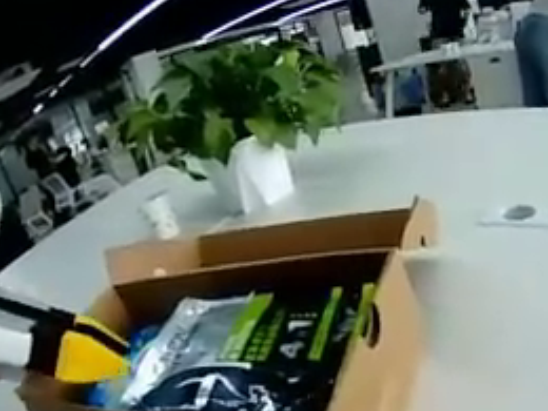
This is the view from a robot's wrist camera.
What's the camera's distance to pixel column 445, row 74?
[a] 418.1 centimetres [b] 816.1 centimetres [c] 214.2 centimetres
[a]
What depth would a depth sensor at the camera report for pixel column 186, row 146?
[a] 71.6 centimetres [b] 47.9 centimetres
[a]
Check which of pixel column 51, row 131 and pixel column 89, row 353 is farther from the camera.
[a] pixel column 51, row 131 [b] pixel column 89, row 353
[a]
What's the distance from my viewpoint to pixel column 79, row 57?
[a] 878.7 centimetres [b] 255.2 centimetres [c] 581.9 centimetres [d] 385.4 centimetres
[c]
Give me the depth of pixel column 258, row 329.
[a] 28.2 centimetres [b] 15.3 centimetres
[a]
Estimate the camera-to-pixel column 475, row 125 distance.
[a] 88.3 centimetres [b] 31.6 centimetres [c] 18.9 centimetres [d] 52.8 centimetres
[a]
